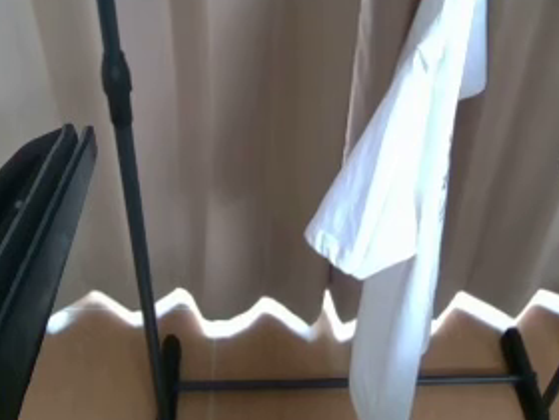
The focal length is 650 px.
As far as I can tell, the spot at <482, 281> is 1526 mm from the camera.
For the spot at <420, 127> versus the spot at <342, 345>, the deeper object is the spot at <342, 345>.
Weighing the spot at <48, 15> against the spot at <414, 233> for camera distance, the nearer is the spot at <414, 233>.
Measured point to point, the spot at <420, 127> and the spot at <172, 117> are 651 mm apart.
The spot at <172, 117> is at a depth of 1143 mm.
The distance between the lens and the spot at <514, 21> is 1018 mm.
A straight line from the spot at <482, 281> to the spot at <48, 15> would be 1081 mm long.
